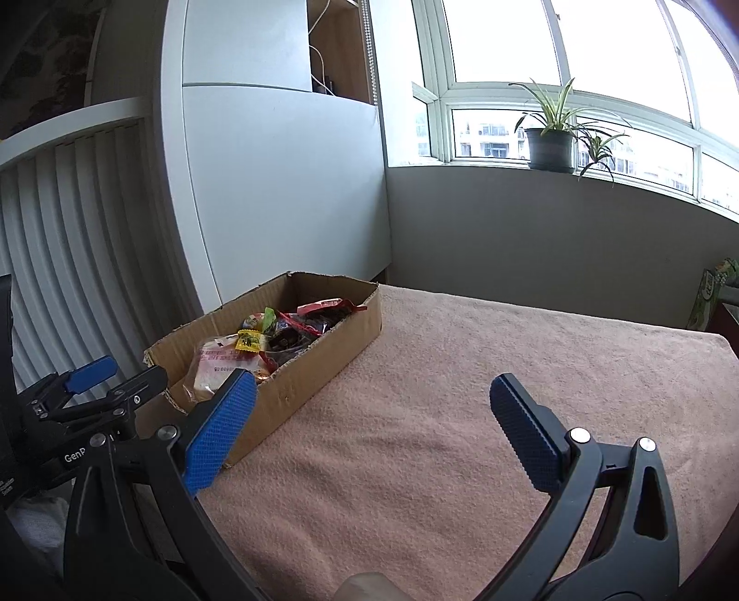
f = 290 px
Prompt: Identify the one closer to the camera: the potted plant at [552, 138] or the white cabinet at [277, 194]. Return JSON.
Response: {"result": "white cabinet"}

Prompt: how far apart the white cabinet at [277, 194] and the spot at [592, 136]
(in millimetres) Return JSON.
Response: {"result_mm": 703}

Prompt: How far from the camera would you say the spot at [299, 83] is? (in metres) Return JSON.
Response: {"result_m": 0.45}

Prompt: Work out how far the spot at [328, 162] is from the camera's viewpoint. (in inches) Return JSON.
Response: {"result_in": 23}

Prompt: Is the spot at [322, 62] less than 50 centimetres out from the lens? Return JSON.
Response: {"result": false}

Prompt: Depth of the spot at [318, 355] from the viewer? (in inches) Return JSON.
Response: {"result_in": 10}

